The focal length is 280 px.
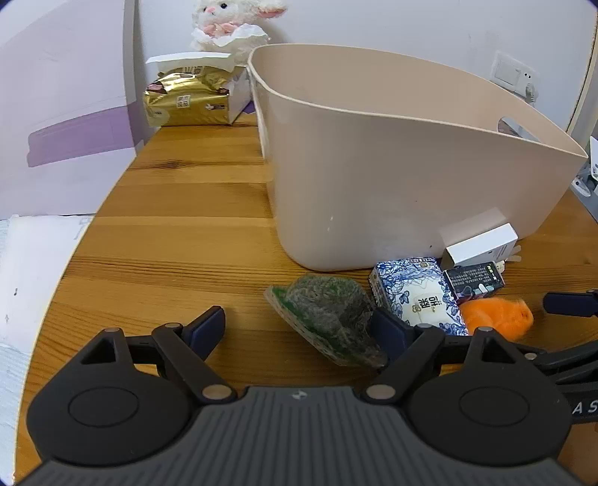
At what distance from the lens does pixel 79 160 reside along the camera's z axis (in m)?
0.469

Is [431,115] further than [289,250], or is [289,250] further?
[431,115]

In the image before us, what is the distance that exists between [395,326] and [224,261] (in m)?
0.129

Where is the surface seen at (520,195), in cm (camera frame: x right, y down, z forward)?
(15.1, -3.3, 14.5)

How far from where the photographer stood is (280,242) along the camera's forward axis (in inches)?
7.39

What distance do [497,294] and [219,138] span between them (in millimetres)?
341

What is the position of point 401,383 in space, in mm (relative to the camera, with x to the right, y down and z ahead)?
(27, 37, 63)

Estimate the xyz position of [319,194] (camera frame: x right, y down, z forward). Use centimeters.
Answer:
(0.9, -2.3, 13.0)

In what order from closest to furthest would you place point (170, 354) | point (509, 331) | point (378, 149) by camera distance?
point (170, 354) < point (378, 149) < point (509, 331)

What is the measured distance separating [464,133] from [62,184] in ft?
2.574

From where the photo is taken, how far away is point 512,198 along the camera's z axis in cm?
14.7

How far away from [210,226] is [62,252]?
1.877 feet

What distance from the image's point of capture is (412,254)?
0.575 ft

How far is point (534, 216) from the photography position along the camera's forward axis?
179 mm

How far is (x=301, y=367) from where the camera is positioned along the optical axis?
149 millimetres

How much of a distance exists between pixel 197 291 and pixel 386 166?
141 mm

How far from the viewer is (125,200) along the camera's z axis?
0.239 m

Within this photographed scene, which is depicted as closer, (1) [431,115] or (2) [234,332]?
(2) [234,332]

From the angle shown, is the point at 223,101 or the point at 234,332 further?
the point at 223,101

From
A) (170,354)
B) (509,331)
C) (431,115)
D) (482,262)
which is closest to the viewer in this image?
(170,354)

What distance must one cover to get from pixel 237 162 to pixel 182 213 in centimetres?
9.0

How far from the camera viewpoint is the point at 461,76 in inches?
10.36

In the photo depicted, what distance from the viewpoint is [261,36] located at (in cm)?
34.3
